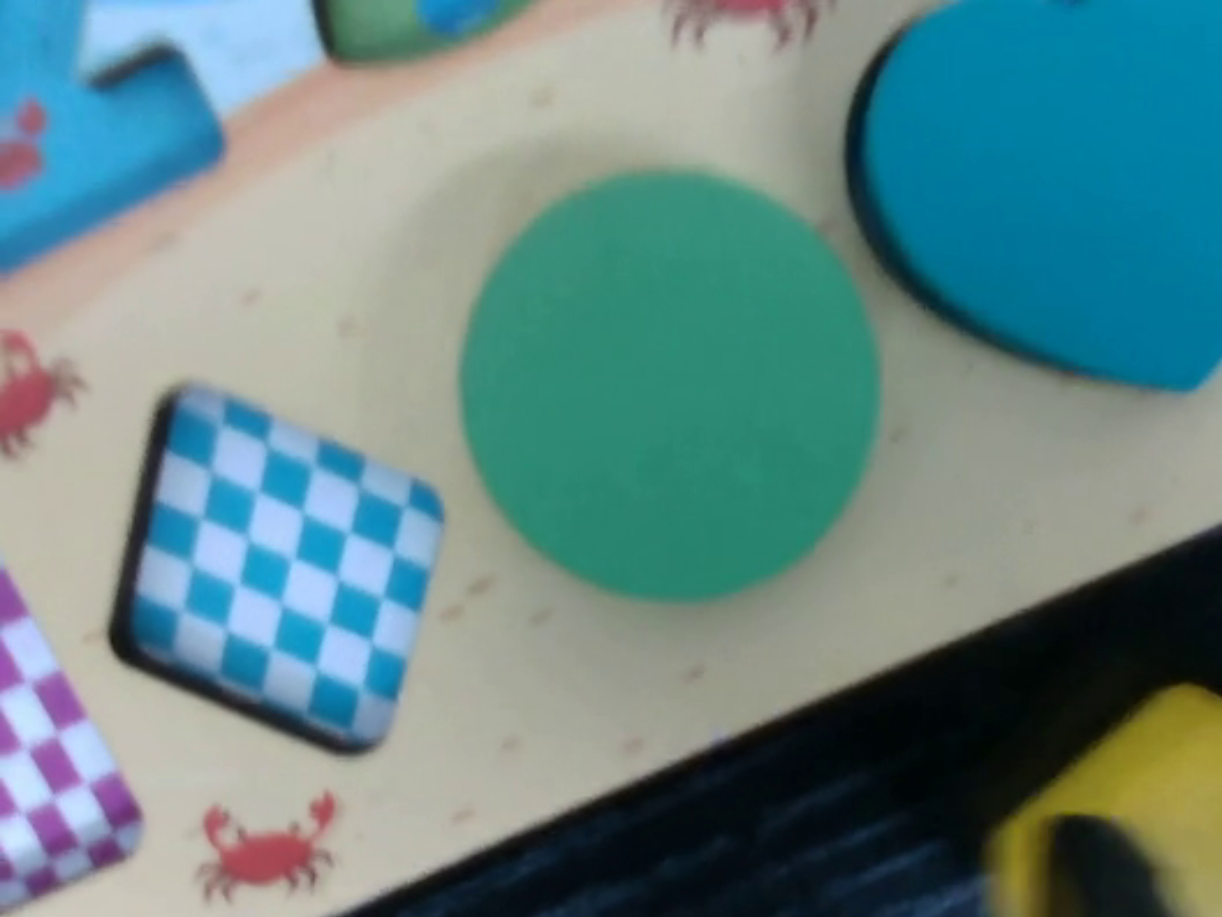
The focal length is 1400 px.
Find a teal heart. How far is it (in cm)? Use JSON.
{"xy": [1093, 174], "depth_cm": 10.9}
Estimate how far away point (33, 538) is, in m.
0.118
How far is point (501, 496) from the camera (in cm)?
11.1
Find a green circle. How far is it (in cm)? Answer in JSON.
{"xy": [672, 369], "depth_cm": 11.0}
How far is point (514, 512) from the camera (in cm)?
11.2
